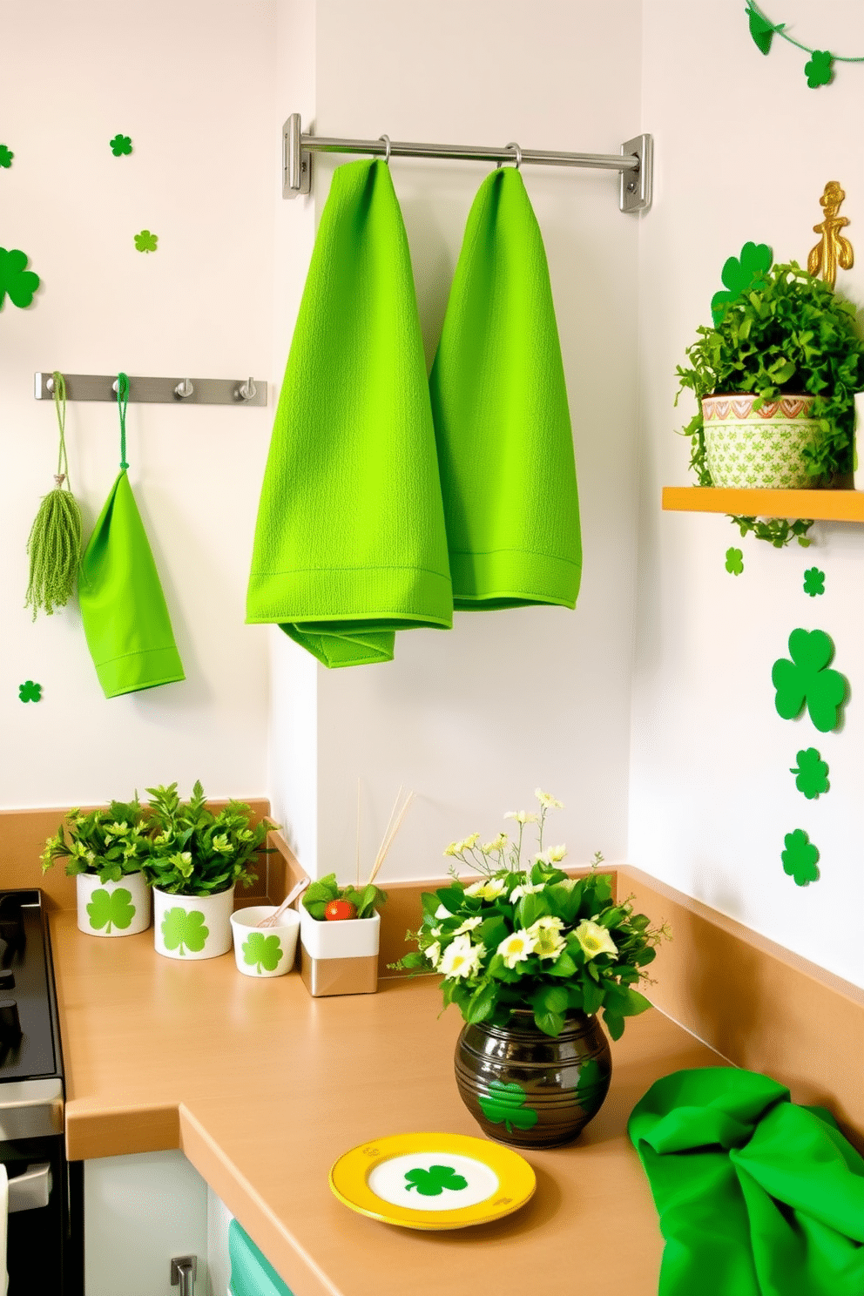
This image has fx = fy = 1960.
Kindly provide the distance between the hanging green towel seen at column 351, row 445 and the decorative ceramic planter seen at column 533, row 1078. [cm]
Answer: 71.6 cm
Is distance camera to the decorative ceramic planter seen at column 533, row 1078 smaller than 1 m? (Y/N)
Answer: N
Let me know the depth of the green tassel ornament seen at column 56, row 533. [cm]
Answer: 250.6 cm
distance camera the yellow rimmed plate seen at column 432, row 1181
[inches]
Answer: 72.4 in
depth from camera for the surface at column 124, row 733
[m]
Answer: 2.624 m
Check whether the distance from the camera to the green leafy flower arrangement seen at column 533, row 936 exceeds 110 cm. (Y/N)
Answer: Y
